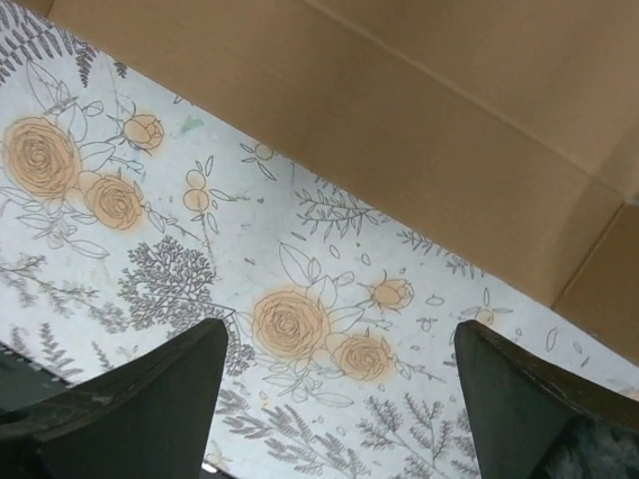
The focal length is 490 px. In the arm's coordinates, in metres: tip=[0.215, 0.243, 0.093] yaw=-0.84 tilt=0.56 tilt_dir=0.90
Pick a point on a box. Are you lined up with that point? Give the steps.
Box: pixel (547, 124)
Spot straight below the gripper: (361, 249)
Gap right in the image ≈ 0.078 m
Gap up in the image ≈ 0.059 m
Image right, in the arm's axes = (cos(yaw), sin(yaw)) = (cos(-0.84), sin(-0.84)) = (0.667, -0.745)
Image up, in the arm's axes = (-sin(yaw), cos(yaw)) = (0.745, 0.667)
Move = gap right · image right + gap up · image up = 0.078 · (0.667, -0.745) + 0.059 · (0.745, 0.667) = (0.096, -0.019) m
Goal = tip + move = (0.215, 0.243) + (0.096, -0.019) = (0.311, 0.224) m
Distance to move = √(0.096² + (-0.019)²) = 0.098 m
Lined up (within 0.02 m)? 0.098 ≥ 0.02, so no
